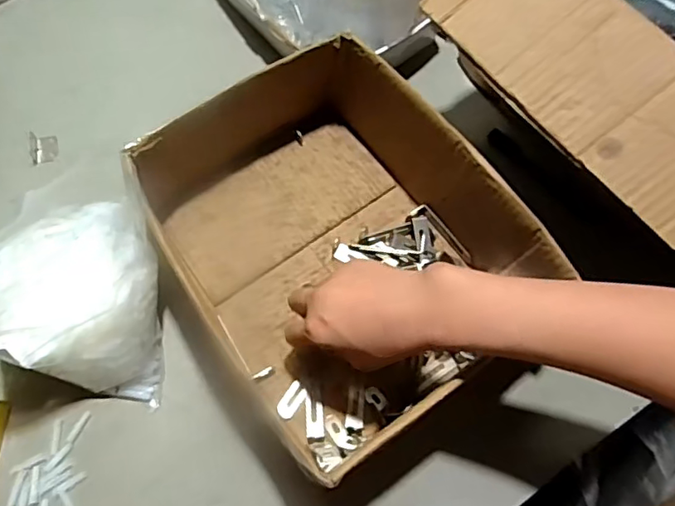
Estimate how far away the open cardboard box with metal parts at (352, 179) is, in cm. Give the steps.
Edge pixels: (240, 81), (456, 395)
Actual span ~ 34.7 cm
Span in pixels = sqrt((456 - 240)**2 + (395 - 81)**2) = 381 px
Focal length ~ 550 px
Depth = focal length * actual span / span in pixels = 550 * 34.7 / 381 = 50.1 cm
